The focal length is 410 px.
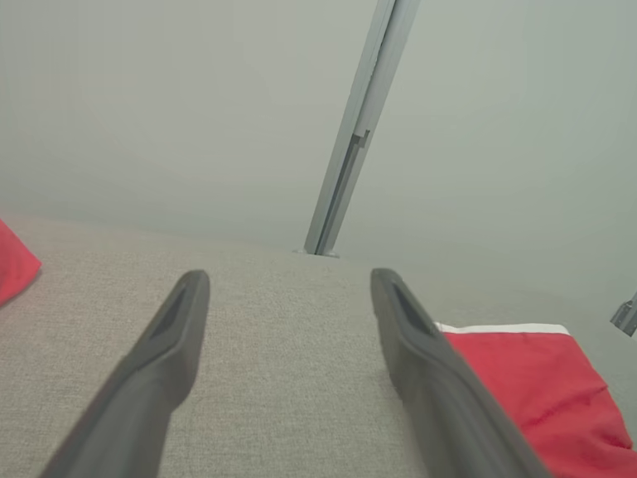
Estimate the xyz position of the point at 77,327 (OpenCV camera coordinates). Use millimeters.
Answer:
(-167, 62, 269)

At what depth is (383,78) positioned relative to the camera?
74.2 cm

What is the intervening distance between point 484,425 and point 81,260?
1.222 feet

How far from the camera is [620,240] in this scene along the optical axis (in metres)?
1.056

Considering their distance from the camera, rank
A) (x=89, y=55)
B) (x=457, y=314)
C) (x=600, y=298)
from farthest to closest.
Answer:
(x=600, y=298), (x=89, y=55), (x=457, y=314)

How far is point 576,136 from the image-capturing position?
0.891m

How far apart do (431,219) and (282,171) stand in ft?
1.153

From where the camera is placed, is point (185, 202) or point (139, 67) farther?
point (185, 202)

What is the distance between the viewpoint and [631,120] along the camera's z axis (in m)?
0.909

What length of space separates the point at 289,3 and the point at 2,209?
0.557 metres

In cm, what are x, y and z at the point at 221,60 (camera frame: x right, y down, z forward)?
(-15.2, -27.8, 63.4)

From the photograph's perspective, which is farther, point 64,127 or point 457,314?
point 64,127

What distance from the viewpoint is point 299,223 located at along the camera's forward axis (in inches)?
31.36

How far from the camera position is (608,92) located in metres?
0.866

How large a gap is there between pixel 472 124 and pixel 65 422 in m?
0.822

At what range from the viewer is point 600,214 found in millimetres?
1003

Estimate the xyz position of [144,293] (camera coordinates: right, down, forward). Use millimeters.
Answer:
(-144, 45, 327)

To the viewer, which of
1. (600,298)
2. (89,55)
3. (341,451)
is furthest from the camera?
(600,298)

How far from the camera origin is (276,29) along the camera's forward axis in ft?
2.112

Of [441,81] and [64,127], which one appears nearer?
[64,127]

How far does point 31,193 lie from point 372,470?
654 mm

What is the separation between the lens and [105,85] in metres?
0.594

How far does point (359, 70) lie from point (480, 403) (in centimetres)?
72.3
